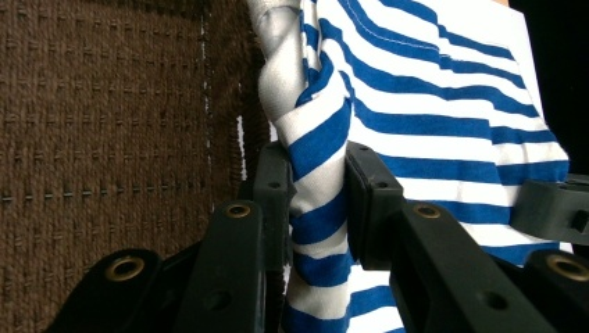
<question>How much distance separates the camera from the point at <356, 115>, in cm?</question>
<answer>Somewhere near 12.0 cm.</answer>
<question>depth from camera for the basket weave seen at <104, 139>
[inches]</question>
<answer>About 8.7 in from the camera.</answer>
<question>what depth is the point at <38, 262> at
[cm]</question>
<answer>19.6 cm, roughly.</answer>
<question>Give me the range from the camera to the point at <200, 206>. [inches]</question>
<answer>The depth is 9.8 in.</answer>
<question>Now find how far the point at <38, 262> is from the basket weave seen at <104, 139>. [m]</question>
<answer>Around 0.092 m, point to point.</answer>
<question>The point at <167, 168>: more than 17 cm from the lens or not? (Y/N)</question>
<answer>Y</answer>
